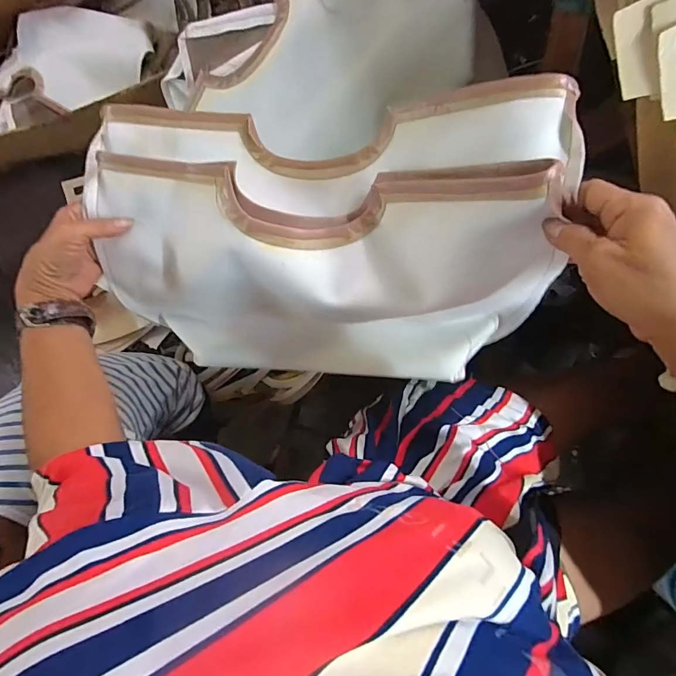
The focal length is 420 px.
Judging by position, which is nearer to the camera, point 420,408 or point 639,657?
point 420,408

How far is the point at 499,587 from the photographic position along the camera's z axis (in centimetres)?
20.7

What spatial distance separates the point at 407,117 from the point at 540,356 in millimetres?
836

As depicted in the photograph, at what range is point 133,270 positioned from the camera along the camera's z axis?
0.406m

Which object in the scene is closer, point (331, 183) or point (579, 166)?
point (579, 166)

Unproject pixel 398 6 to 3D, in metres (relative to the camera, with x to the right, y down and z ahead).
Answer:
(0.071, -0.387, 0.488)

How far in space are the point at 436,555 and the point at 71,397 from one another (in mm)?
294

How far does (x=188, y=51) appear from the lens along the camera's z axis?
0.551 m

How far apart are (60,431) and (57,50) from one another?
864 millimetres

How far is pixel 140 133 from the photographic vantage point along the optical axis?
0.390m

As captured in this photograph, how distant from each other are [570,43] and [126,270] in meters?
0.514

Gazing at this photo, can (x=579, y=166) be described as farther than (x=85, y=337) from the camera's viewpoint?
No

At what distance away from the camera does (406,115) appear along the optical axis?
0.337 meters

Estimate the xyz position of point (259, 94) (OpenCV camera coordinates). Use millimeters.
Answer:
(-98, -304, 521)

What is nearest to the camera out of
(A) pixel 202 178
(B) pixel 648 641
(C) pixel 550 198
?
(C) pixel 550 198

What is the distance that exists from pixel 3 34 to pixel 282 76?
0.832 metres

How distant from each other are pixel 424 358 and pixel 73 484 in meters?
0.325

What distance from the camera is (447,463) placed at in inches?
14.81

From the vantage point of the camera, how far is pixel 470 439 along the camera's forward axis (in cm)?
42.0

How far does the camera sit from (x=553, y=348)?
983mm

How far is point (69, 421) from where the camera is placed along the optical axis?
319 millimetres

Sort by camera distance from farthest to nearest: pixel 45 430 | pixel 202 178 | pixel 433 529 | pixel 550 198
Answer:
1. pixel 202 178
2. pixel 45 430
3. pixel 550 198
4. pixel 433 529

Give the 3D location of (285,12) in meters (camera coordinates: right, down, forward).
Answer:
(-0.065, -0.402, 0.516)
